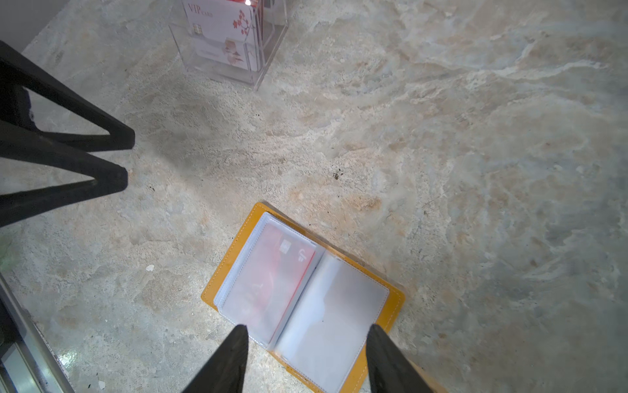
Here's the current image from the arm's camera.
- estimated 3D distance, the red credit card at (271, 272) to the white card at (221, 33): 249 millimetres
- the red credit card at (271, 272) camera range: 202 millimetres
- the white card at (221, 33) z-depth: 245 millimetres
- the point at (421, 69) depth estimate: 235 millimetres
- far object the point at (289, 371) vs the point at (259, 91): the point at (259, 91)
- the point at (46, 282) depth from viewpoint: 254 millimetres
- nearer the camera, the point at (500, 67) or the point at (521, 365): the point at (521, 365)
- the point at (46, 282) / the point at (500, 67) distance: 539 millimetres
